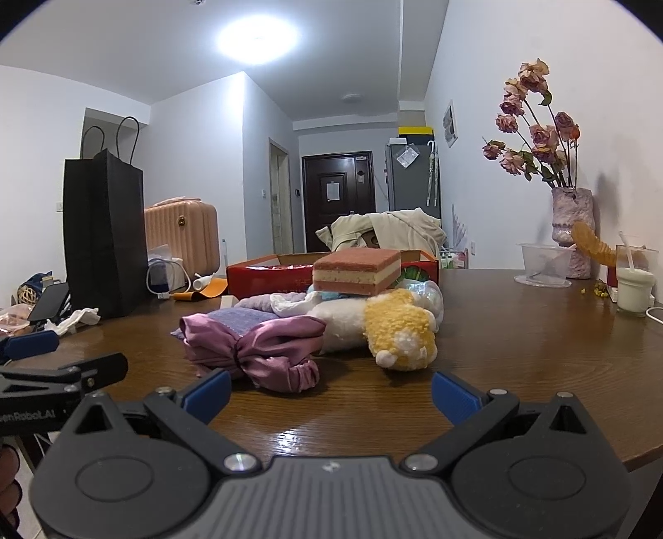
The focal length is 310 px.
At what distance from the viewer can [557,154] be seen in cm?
58.4

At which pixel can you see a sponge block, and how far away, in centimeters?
(356, 271), 30.1 centimeters

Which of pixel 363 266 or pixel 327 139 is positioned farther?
pixel 327 139

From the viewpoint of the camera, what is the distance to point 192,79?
8.230ft

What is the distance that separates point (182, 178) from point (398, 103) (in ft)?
10.102

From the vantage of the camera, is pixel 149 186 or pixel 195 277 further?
pixel 149 186

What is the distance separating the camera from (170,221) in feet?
2.485

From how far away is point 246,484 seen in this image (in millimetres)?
48

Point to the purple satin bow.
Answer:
(253,346)

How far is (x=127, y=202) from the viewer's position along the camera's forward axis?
1.766 feet

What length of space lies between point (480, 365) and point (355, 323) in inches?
4.86

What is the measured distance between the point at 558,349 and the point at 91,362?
39.7cm

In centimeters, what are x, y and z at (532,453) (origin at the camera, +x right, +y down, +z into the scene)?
(4.4, 3.4, 5.1)

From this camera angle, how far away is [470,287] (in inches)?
22.99

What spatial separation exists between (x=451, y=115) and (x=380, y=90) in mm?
1829

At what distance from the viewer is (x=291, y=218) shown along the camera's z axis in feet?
14.681

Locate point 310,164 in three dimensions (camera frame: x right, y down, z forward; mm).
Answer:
(-385, -2259, 4801)

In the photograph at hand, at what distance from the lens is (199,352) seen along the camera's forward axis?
0.235m

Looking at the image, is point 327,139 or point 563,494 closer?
point 563,494
